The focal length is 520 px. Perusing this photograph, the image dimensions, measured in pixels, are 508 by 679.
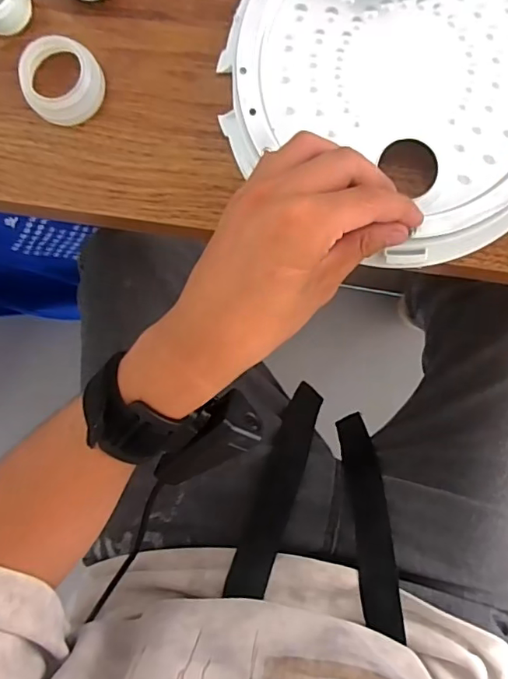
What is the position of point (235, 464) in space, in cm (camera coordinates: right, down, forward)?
(-1.6, 11.4, 46.7)

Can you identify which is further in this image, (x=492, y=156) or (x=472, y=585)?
(x=472, y=585)

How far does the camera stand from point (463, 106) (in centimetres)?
29.9

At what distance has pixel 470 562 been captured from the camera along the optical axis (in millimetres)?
444

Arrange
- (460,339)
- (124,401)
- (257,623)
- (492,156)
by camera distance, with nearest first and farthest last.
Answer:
(124,401) < (492,156) < (257,623) < (460,339)

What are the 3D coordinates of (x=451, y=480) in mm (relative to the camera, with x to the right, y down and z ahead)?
(181, 129, 464)

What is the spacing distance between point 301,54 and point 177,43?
74 millimetres

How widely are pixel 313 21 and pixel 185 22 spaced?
76 millimetres

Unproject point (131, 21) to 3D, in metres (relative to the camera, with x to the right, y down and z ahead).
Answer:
(-0.071, -0.185, 0.325)

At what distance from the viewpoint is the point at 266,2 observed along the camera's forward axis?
0.299 meters

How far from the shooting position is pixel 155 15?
0.324 m

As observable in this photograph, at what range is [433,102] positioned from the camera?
0.300m

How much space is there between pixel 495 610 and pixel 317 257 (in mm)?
390

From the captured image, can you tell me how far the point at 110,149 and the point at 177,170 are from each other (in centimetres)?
4.2

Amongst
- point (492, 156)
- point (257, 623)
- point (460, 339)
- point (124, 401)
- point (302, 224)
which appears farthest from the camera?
point (460, 339)

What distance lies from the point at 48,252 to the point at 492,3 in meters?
0.769

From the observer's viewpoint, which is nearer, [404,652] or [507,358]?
[404,652]

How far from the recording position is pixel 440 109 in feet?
0.982

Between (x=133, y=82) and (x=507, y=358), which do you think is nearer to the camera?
(x=133, y=82)

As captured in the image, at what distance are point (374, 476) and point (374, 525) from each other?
0.050 metres

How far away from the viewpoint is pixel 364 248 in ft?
0.896

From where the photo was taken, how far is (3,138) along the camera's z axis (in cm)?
32.6

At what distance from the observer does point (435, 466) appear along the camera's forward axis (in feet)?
1.553
